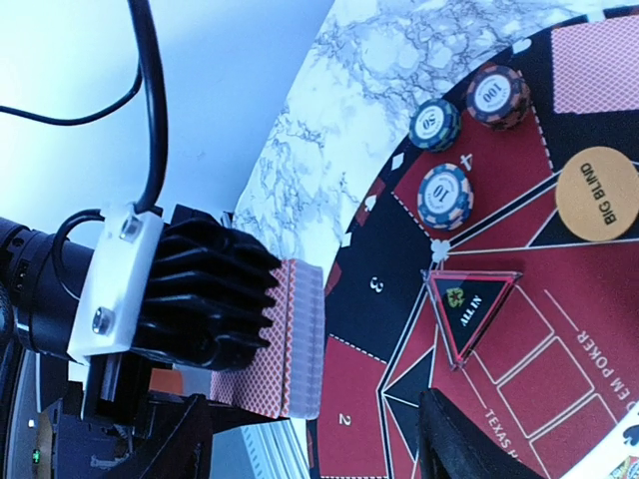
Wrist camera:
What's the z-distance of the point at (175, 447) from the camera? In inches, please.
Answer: 2.6 in.
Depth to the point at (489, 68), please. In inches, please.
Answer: It's about 7.1 in away.
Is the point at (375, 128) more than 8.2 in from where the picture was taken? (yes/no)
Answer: yes
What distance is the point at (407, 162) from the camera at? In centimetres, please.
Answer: Close to 25.9 cm.
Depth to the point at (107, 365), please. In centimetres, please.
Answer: I'd say 11.5 cm.
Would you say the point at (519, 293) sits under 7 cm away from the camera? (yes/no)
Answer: no
